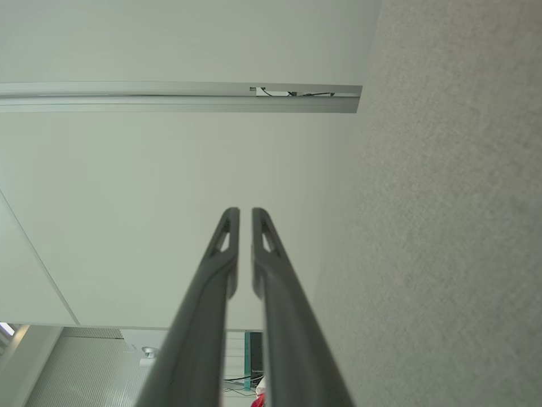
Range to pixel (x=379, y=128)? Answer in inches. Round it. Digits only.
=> 11
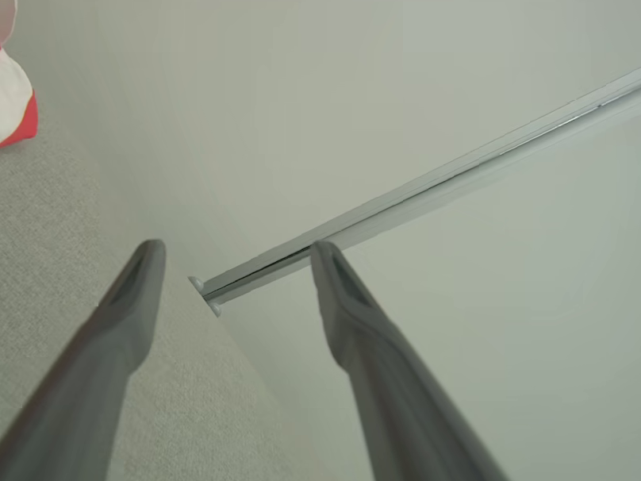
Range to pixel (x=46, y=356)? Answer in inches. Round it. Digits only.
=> 8
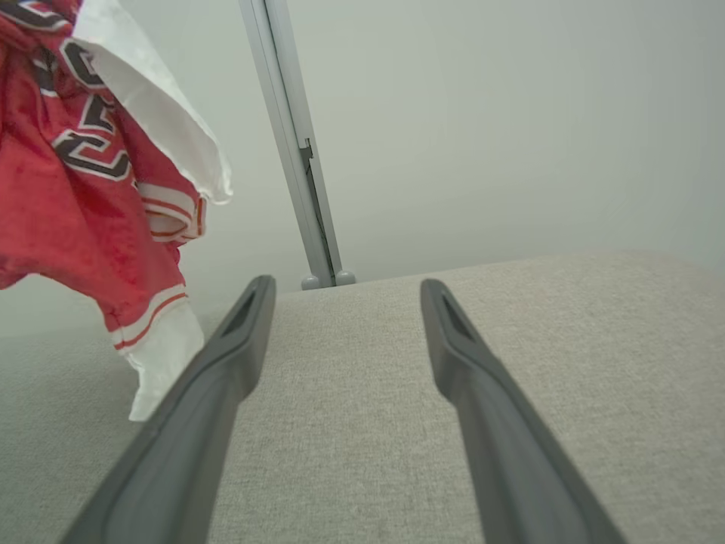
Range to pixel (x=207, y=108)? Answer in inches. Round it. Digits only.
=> 23
